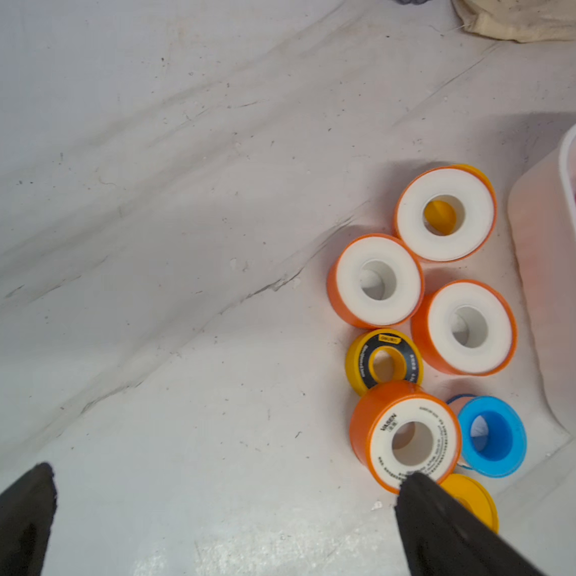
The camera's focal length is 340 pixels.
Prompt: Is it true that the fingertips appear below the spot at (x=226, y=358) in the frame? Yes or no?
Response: yes

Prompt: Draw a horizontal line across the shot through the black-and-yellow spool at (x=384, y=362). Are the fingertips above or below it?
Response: below

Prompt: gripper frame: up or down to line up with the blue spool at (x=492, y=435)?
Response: down

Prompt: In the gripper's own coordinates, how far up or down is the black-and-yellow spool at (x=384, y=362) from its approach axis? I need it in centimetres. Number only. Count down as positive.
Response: 7.8

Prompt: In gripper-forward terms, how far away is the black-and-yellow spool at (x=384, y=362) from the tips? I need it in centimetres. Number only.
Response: 16.0

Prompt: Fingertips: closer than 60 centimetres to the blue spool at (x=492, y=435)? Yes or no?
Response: yes

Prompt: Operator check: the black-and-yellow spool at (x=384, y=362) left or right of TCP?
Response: right

